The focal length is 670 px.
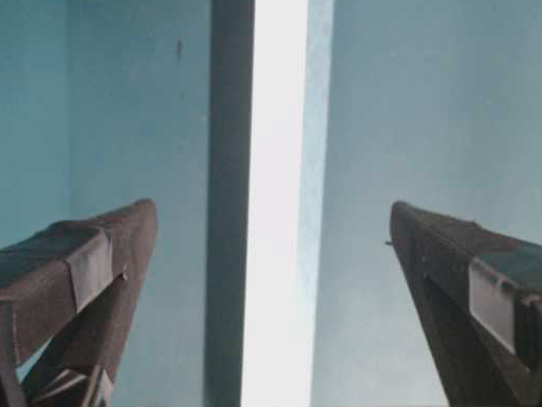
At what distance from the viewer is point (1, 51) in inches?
9.23

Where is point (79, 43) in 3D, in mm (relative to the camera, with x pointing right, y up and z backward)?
(-68, 56, -234)

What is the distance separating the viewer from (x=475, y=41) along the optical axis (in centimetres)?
23.6

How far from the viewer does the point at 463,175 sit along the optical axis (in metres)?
0.247

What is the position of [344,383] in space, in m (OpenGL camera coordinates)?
(0.029, -0.071, -0.267)

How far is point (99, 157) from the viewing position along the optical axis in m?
0.243

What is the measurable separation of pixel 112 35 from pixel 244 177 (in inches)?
2.72

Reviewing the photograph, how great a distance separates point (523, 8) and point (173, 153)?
0.136m

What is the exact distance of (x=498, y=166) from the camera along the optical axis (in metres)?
0.247

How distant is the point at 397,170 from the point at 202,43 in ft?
0.278

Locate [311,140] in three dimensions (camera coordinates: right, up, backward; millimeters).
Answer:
(14, 22, -235)

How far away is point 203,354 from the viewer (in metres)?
0.262

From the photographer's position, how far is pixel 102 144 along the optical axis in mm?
242

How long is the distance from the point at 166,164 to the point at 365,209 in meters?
0.076

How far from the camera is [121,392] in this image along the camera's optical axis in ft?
0.871

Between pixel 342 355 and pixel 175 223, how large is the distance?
83 mm

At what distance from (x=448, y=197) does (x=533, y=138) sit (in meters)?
0.038

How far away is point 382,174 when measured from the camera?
0.810ft
